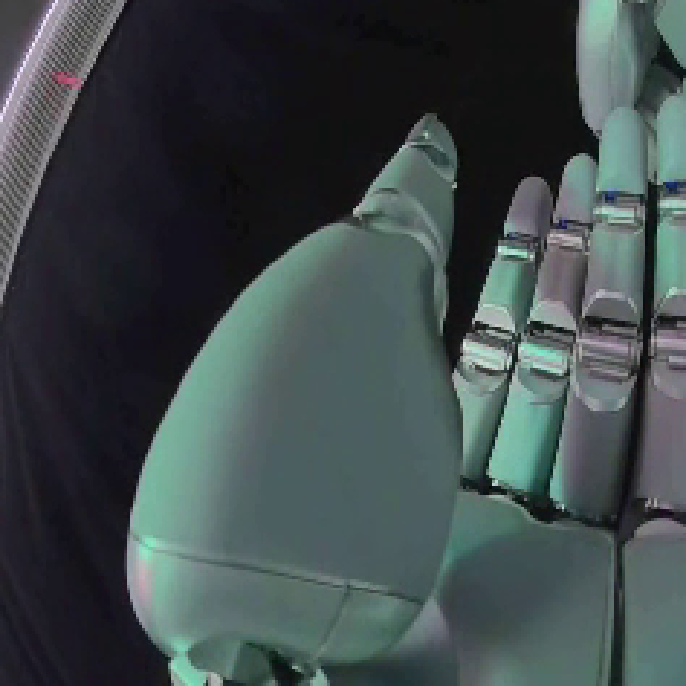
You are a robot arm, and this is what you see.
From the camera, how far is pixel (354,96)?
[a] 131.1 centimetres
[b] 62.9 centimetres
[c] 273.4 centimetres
[b]

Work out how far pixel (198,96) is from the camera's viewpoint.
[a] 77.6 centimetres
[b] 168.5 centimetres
[a]

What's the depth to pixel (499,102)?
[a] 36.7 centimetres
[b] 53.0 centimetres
[b]

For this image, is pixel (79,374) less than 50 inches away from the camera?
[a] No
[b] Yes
[b]

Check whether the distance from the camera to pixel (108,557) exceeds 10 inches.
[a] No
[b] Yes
[b]

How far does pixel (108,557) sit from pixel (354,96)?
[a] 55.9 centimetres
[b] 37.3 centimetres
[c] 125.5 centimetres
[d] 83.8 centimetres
[d]

